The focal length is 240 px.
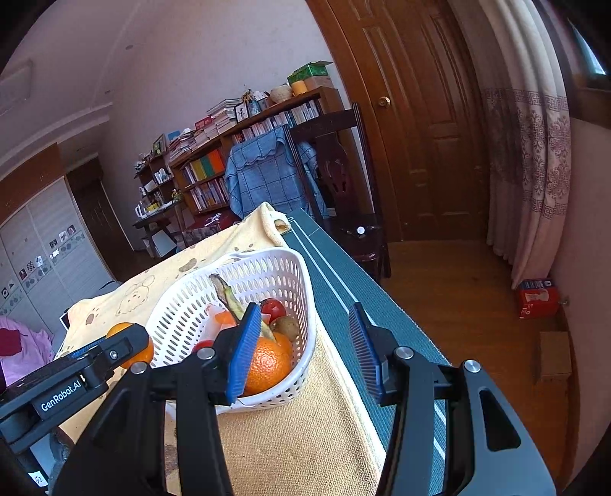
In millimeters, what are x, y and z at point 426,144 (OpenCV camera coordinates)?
(703, -601, 1110)

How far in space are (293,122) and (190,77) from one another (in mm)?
1253

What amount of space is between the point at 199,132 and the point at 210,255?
1.515m

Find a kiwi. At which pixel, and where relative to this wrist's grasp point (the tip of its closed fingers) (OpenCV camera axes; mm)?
[287, 326], offset (-15, 33, 76)

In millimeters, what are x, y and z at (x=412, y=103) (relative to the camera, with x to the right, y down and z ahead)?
(609, -813, 1012)

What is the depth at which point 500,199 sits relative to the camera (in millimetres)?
842

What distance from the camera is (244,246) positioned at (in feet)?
1.354

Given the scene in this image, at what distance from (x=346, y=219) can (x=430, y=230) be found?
2.128ft

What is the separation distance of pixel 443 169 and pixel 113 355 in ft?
4.892

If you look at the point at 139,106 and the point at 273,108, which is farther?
the point at 139,106

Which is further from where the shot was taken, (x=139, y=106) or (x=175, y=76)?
(x=139, y=106)

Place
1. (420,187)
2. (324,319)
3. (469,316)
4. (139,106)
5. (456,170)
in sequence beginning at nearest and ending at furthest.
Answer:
(324,319), (469,316), (456,170), (420,187), (139,106)

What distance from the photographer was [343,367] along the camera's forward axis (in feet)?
0.573

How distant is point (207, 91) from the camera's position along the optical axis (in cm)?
150.4

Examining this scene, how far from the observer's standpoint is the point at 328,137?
1.033 metres

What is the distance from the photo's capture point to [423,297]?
1.045 m

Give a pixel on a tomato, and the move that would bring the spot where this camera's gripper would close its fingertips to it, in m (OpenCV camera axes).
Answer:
[275, 309], offset (-0.028, 0.022, 0.098)

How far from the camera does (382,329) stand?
9.4 cm

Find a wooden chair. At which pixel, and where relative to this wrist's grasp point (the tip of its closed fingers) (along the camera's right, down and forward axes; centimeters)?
(344, 172), offset (20.4, -42.3, 98.1)

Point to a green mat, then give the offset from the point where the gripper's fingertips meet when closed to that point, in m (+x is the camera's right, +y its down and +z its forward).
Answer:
(344, 290), offset (0.047, 0.010, 0.137)

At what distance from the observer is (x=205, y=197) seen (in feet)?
6.450
